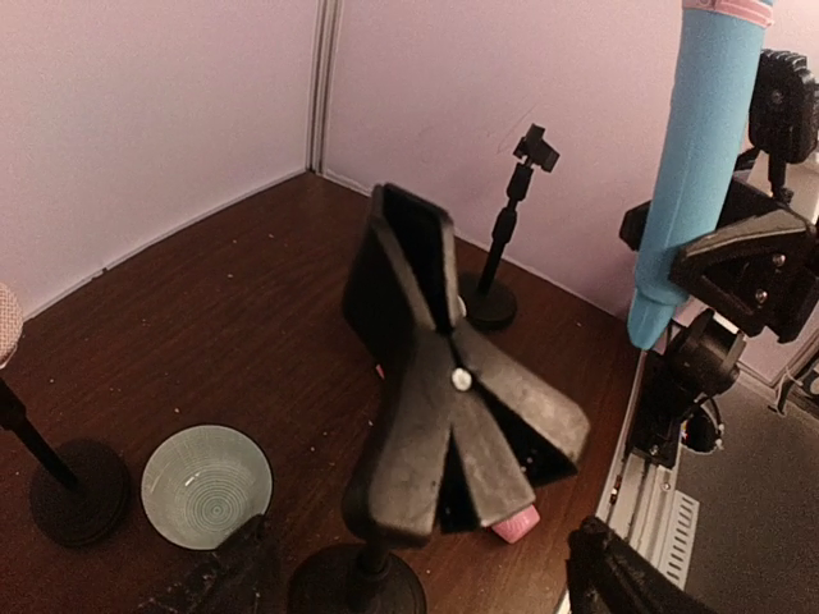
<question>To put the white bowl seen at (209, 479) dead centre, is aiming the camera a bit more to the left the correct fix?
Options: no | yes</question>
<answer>yes</answer>
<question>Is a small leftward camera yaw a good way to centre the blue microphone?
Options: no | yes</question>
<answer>no</answer>
